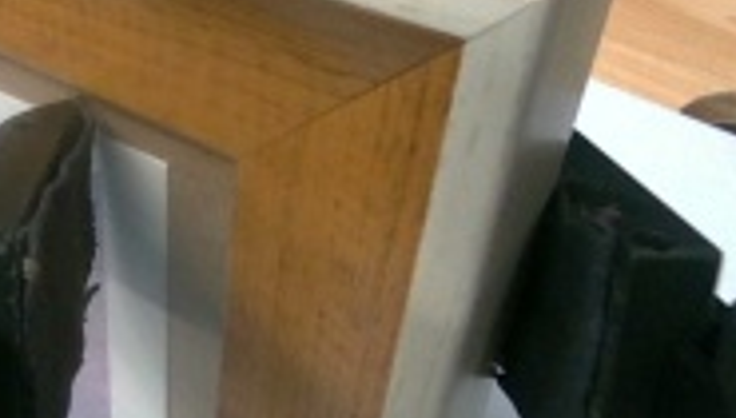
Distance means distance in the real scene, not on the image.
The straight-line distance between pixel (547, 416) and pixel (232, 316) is 0.032 meters.
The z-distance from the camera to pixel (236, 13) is 0.075 meters.
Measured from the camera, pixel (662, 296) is 0.079 meters away.
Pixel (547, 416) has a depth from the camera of 0.090 meters.
